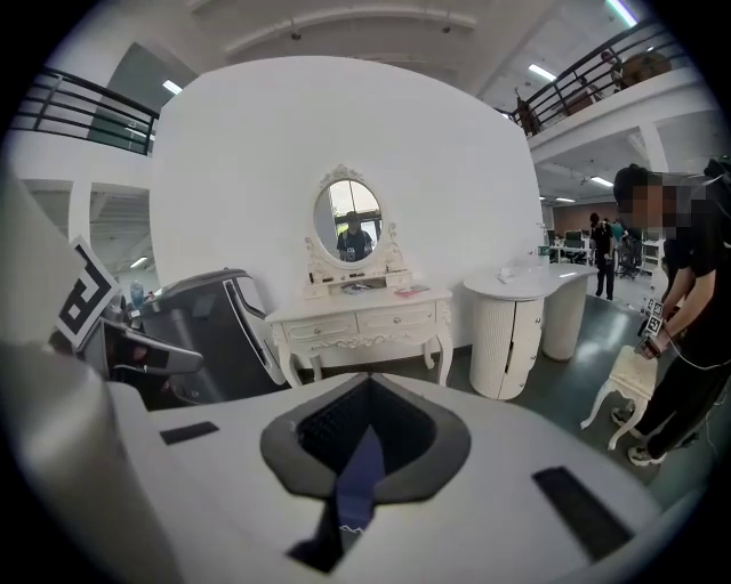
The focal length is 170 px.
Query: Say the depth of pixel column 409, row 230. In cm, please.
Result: 114.6 centimetres
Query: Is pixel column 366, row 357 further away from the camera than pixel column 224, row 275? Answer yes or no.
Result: Yes
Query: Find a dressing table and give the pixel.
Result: column 359, row 319
